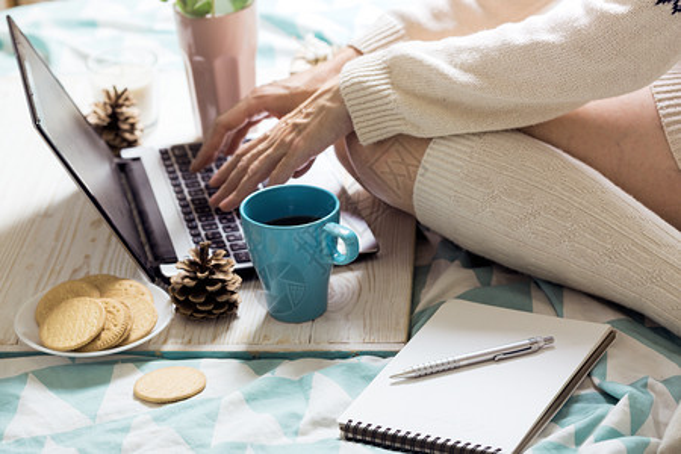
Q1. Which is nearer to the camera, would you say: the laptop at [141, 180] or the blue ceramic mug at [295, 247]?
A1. The blue ceramic mug

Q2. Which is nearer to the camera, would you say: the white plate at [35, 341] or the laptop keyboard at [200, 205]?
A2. The white plate

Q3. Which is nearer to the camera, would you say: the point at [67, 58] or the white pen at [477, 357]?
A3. The white pen at [477, 357]

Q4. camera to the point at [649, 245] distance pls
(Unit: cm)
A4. 111 cm

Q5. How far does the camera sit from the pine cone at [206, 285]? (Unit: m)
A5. 1.12 m

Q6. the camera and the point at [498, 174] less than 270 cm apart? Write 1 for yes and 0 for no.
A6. 1

